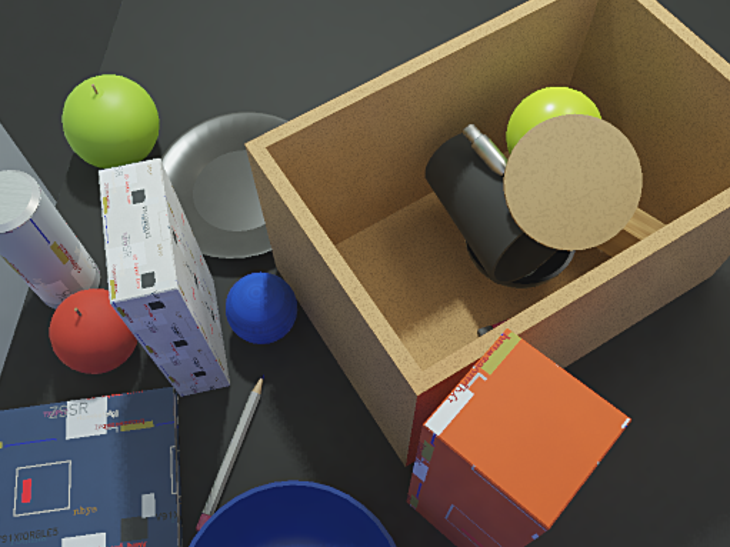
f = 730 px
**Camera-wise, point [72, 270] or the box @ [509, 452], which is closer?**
Comparing how far point [72, 270] and the box @ [509, 452] are from the camera, the nearer is the box @ [509, 452].

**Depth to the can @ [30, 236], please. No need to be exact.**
The camera sees the can @ [30, 236] at a depth of 51 centimetres.

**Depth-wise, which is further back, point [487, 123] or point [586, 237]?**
Checking point [487, 123] against point [586, 237], the farther from the camera turns out to be point [487, 123].

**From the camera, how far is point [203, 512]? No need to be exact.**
Judging by eye, point [203, 512] is 52 centimetres from the camera.

